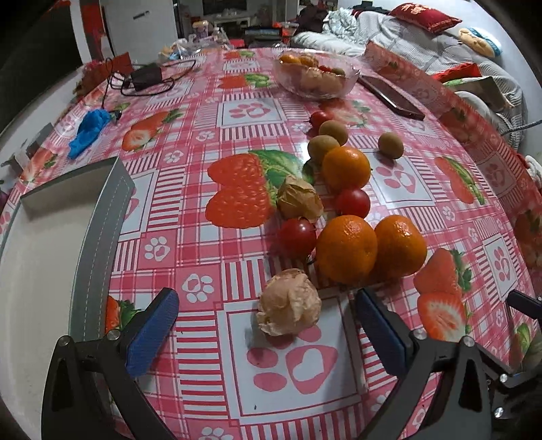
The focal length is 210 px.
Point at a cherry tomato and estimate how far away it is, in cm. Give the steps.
Pixel: (298, 233)
Opposite edges: (297, 218), (297, 258)
Size in the image = 258 - 218 = 40 px
Physical size: about 2.2 cm
Depth = focal length * physical size / size in the image = 210 * 2.2 / 40 = 11.6 cm
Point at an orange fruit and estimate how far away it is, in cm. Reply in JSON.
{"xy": [347, 242], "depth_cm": 9.3}
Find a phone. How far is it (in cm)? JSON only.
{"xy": [379, 87], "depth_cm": 26.8}
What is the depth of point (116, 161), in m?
0.12
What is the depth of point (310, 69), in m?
0.19
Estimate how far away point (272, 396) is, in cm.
8.2
